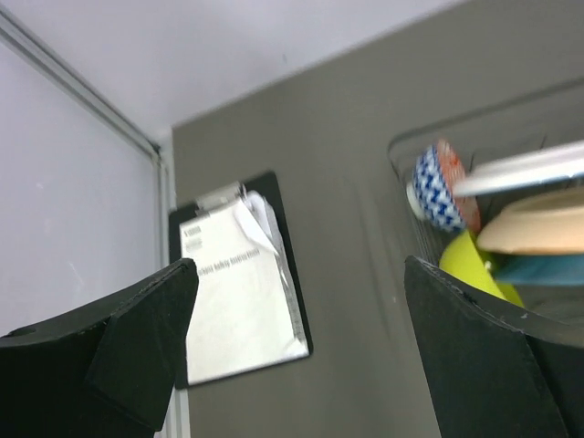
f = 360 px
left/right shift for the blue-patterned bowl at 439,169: Right by 14.9 cm
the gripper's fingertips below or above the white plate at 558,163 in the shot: Below
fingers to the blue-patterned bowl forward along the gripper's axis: 20.5 cm
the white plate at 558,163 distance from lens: 28.5 cm
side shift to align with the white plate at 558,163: Right by 21.0 cm
